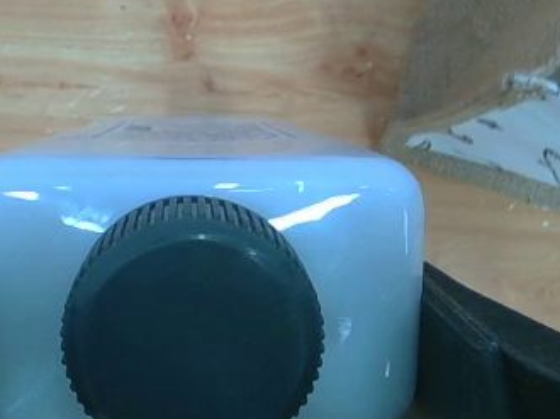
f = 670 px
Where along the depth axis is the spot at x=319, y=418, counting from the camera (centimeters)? Approx. 10.9 cm
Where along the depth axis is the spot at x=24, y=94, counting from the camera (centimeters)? Approx. 33.0 cm
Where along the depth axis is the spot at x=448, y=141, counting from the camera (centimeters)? Approx. 29.6 cm
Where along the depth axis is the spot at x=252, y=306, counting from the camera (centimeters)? Approx. 8.9 cm
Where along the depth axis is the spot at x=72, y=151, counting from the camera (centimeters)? Approx. 10.6 cm
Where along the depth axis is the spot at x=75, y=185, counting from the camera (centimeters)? Approx. 9.8 cm
